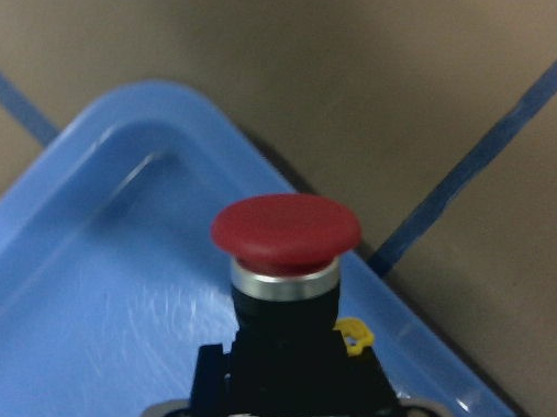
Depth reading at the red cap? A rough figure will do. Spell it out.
thirteen centimetres
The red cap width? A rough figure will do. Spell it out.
four centimetres
